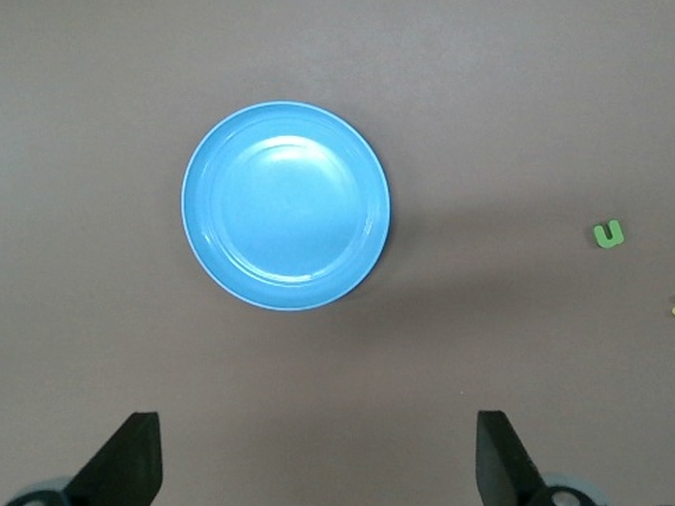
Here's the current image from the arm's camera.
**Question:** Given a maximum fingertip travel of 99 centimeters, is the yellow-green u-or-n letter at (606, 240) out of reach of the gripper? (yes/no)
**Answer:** no

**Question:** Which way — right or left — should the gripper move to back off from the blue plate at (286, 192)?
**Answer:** right

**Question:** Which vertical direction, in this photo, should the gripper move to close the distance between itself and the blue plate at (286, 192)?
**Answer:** up

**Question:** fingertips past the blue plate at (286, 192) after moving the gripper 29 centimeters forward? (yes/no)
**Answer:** no

